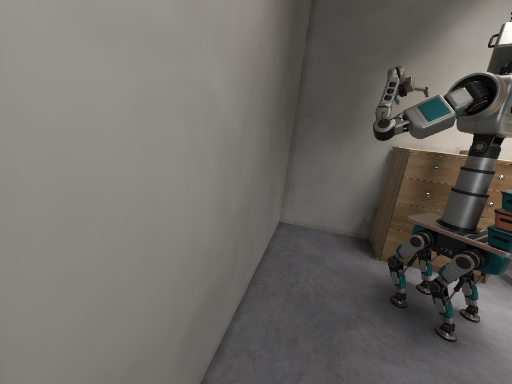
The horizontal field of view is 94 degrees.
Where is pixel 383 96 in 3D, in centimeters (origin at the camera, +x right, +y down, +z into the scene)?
(66.7, -50.0, 124.2)

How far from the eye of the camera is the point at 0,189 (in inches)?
9.03

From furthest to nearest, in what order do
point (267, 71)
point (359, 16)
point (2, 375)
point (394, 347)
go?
point (359, 16) → point (394, 347) → point (267, 71) → point (2, 375)

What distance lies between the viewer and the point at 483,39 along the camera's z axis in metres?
1.852

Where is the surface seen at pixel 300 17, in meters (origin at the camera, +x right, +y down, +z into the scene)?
(0.317, -1.245, 1.692)

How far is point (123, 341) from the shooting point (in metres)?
0.443

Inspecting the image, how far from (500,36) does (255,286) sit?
183.5 centimetres

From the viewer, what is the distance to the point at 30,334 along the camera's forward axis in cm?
28.0

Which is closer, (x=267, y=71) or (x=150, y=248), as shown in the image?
(x=150, y=248)

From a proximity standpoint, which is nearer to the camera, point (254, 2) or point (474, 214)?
point (254, 2)

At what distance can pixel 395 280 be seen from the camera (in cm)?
148.5

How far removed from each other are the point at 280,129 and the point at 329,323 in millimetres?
1250

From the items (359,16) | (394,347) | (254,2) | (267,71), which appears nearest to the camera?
(254,2)

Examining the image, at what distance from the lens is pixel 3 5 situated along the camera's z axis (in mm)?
209

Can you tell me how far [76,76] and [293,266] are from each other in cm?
174.5

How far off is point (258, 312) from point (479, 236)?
124.2cm

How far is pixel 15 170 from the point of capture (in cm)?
23.8

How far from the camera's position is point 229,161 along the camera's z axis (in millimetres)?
817

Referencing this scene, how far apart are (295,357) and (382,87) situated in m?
2.176

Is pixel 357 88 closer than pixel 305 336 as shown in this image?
No

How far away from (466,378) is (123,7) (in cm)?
174.1

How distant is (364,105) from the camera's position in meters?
2.167

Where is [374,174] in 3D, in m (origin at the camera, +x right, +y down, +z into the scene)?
(1.138, -0.168, 2.278)
